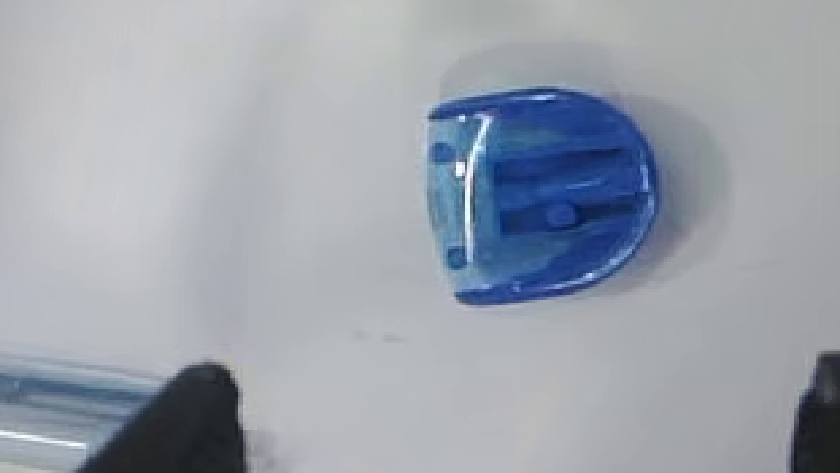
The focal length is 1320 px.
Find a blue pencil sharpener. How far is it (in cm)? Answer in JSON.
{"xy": [544, 182], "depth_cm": 22.9}
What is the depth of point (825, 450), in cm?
10.6
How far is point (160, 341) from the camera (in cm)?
24.8
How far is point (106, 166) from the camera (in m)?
0.25
